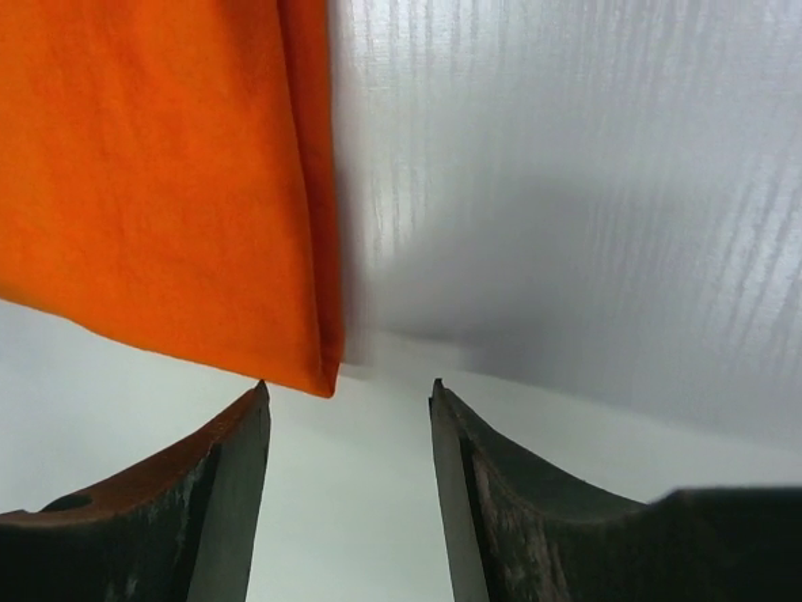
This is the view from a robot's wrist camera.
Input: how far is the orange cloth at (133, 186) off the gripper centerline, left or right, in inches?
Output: It comes to 2.6 inches left.
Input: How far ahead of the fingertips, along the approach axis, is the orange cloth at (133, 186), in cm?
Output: Still 5.6 centimetres.
